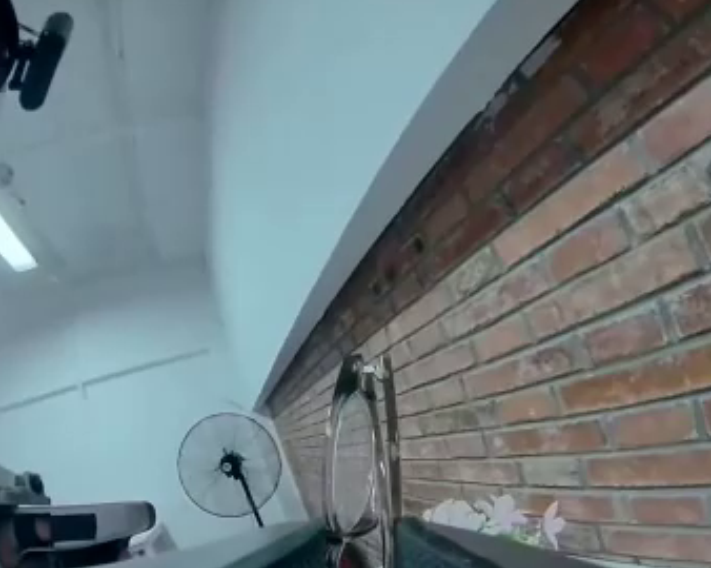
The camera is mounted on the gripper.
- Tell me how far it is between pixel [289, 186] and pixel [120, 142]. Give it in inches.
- 68.2 inches
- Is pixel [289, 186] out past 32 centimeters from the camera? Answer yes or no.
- yes
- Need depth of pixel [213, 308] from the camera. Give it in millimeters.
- 2853 millimeters
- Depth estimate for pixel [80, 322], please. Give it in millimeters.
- 2384 millimeters
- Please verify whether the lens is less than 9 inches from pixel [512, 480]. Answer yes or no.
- no
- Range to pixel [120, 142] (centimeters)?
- 173.9 centimeters
